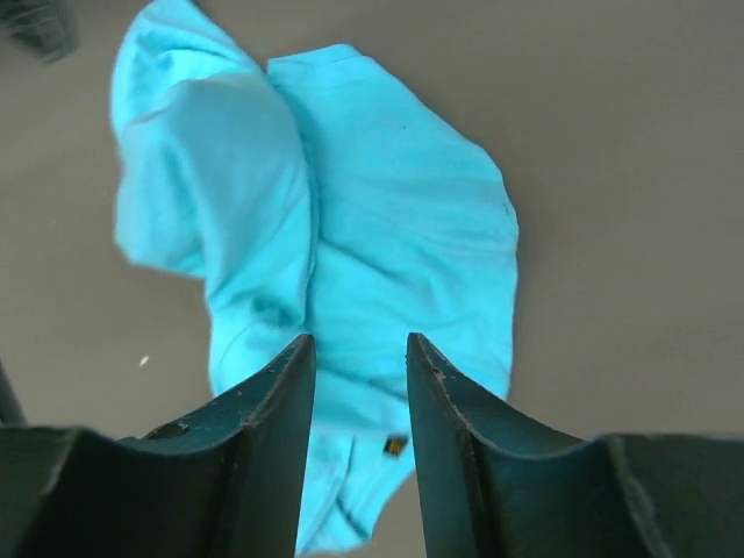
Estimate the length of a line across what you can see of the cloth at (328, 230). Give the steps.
Real span ≈ 23.6 cm
Opposite edges: (206, 302), (476, 145)
Span in pixels = √((476 - 206)² + (302 - 145)²) = 312 px
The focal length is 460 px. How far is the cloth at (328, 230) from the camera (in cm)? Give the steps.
Distance from the camera = focal length × real span / span in pixels = 460 × 23.6 / 312 = 34.8 cm
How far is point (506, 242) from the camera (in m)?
0.34
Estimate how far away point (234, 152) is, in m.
0.27
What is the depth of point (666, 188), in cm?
34.8
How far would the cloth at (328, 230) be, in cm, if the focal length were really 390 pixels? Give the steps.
Distance from the camera = focal length × real span / span in pixels = 390 × 23.6 / 312 = 29.5 cm
